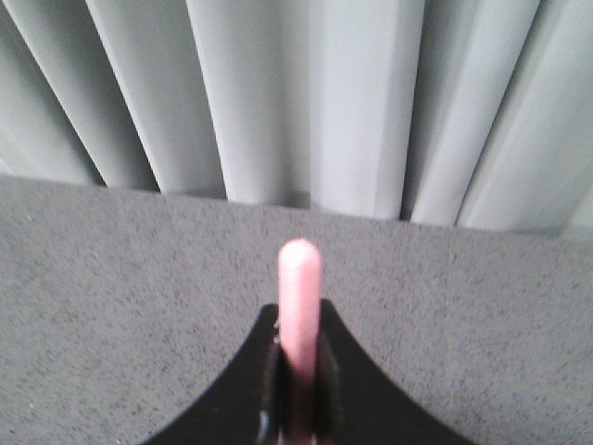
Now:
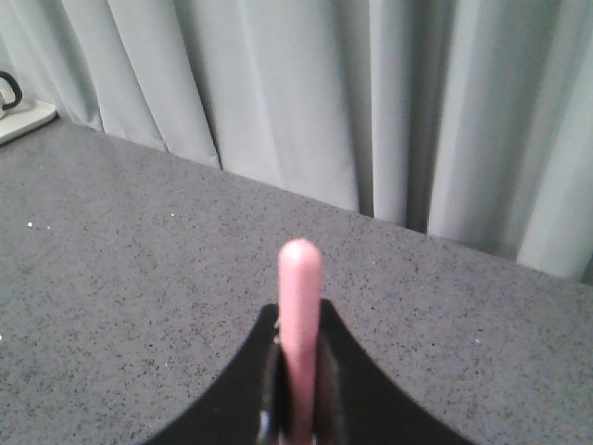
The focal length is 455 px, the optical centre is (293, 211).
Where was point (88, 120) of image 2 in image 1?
out of view
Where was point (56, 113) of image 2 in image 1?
out of view
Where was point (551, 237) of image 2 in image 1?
[235, 174]
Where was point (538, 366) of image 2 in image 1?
[223, 282]
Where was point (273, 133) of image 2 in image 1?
out of view
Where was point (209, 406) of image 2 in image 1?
on the gripper
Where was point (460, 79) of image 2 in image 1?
[109, 53]
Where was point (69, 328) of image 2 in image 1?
out of view
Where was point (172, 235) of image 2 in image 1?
out of view
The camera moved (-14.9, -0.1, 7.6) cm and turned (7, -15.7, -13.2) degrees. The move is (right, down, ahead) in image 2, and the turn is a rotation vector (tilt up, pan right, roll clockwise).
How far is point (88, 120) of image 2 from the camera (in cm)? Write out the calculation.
Same point in image 1: out of view, so can't triangulate
Depth by eye ≈ 71.0 cm
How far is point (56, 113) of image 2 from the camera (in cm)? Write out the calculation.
Same point in image 1: out of view, so can't triangulate
Depth by eye ≈ 75.4 cm
